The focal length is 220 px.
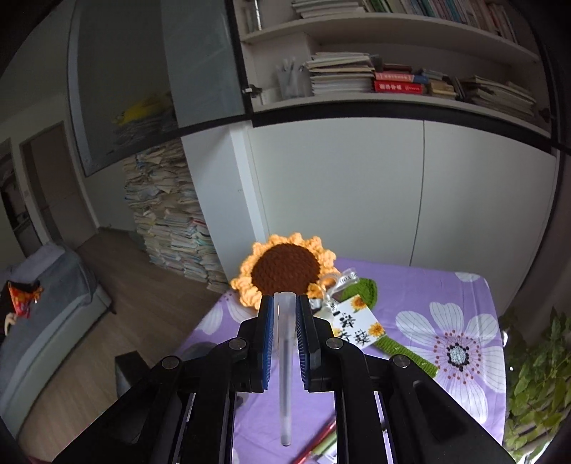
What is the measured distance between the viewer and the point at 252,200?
742mm

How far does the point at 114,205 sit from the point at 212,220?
7.249 feet

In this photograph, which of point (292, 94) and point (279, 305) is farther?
point (292, 94)

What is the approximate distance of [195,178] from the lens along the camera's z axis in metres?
0.749

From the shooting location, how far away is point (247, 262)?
0.456 m

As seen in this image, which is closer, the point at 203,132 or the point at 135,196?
the point at 203,132

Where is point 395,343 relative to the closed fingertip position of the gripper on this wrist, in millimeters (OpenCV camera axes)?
(167, 112, 148)

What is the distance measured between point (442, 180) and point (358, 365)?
616 millimetres

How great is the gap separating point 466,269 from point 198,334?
817 mm

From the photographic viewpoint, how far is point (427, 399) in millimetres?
45

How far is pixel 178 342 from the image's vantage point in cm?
93.8

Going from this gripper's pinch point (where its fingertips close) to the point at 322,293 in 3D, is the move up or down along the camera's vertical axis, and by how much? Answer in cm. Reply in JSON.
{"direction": "down", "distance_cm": 4.7}

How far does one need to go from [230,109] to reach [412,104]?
0.502 m

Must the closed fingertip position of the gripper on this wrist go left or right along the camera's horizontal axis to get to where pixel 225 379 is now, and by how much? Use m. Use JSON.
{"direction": "left", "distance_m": 0.019}

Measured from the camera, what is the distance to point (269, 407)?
9.89 inches

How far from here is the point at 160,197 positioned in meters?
1.079

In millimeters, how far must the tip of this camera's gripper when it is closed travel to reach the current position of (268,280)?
264

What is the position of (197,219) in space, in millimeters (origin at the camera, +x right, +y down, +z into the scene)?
(-430, -123, 1032)

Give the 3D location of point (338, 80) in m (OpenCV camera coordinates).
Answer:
(0.154, -0.467, 0.484)

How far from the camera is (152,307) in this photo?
1.156m

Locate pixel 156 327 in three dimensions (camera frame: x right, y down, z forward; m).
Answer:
(-0.712, 0.464, 1.024)

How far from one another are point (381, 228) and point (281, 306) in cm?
60.8

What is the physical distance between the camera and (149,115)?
34.1 cm

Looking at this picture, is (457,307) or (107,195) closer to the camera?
(457,307)

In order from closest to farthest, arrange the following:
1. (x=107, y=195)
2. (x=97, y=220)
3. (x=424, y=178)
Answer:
(x=424, y=178), (x=107, y=195), (x=97, y=220)

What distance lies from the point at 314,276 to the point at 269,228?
0.455 meters

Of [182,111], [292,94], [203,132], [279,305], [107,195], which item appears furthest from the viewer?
[107,195]
